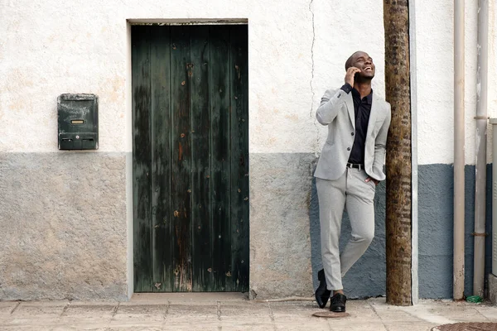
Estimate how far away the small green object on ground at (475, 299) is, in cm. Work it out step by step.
Edge pixels: (466, 298), (482, 300)
Actual span ≈ 13.6 cm
Span in the image = √((482 - 466)² + (300 - 298)²) = 16 px
Focal length ≈ 840 px
Depth = focal length × actual span / span in the image = 840 × 13.6 / 16 = 714.0 cm
